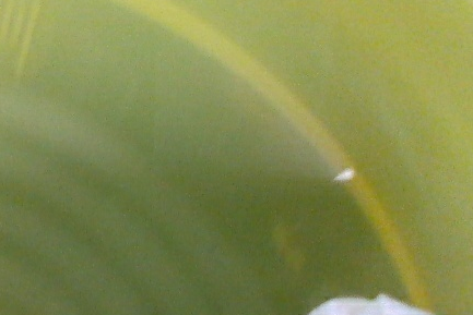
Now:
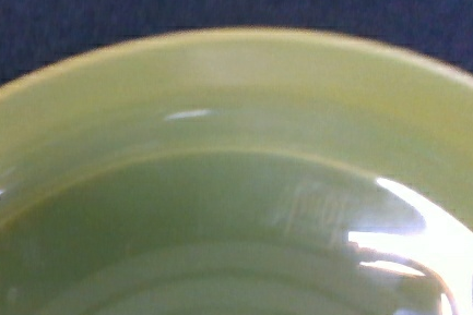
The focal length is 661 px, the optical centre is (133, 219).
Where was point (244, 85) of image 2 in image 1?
out of view
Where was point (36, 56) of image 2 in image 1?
out of view
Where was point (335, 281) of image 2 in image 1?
[33, 108]
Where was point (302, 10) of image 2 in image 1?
out of view
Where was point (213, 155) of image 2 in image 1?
out of view
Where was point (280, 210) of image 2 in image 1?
out of view
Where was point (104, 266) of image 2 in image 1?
out of view
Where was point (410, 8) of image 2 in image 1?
out of view
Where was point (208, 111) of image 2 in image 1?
out of view
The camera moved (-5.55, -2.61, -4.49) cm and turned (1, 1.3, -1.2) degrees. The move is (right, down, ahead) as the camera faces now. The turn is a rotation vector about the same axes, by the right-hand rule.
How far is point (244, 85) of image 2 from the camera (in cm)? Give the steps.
Match in image 1: out of view, so can't triangulate
Depth by eye ≈ 12.3 cm
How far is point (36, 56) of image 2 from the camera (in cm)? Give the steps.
Match in image 1: out of view, so can't triangulate
Depth by eye ≈ 13.7 cm
